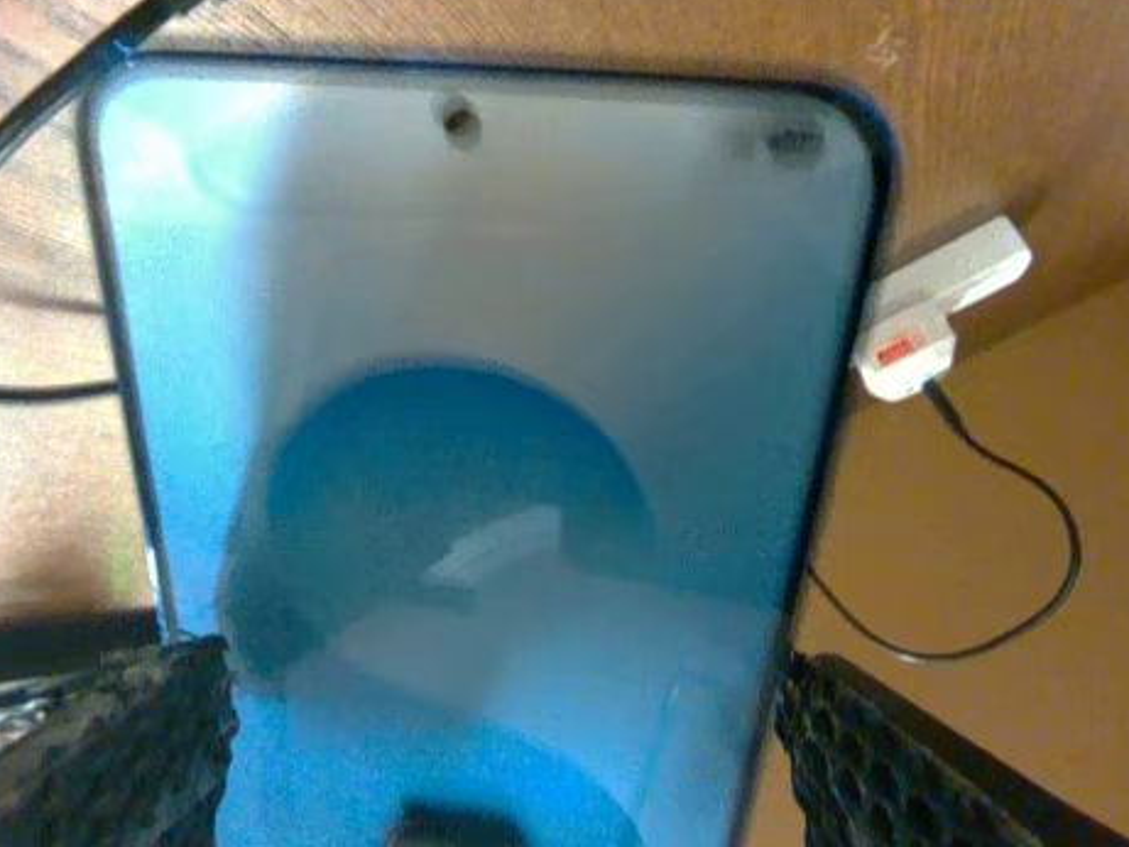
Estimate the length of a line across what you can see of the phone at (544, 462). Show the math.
Real size: about 7.5 cm
Edges: (132, 443), (824, 476)
Size in the image = sqrt((824 - 132)^2 + (476 - 443)^2) = 693 px
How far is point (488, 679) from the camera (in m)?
0.095
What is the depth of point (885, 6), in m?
0.224
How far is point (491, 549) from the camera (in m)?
0.089
